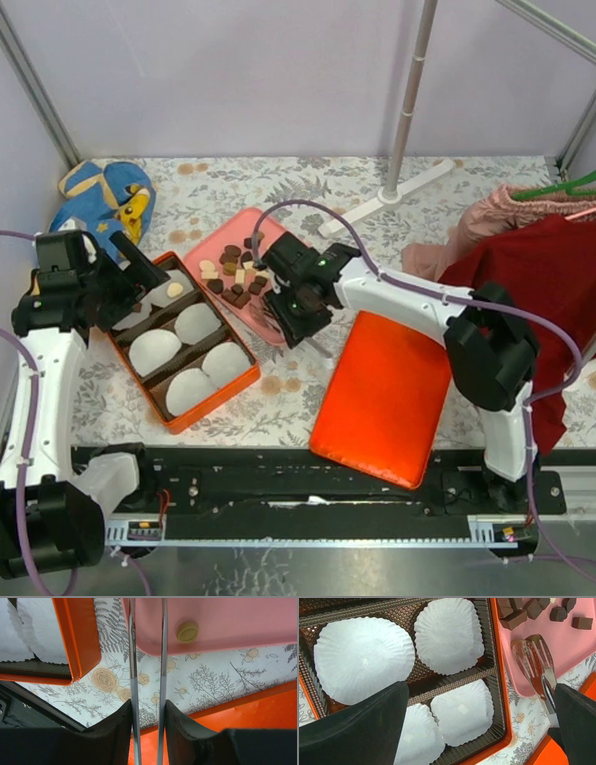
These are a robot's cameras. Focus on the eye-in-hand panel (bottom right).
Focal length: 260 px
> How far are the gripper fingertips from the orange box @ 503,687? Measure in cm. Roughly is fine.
18 cm
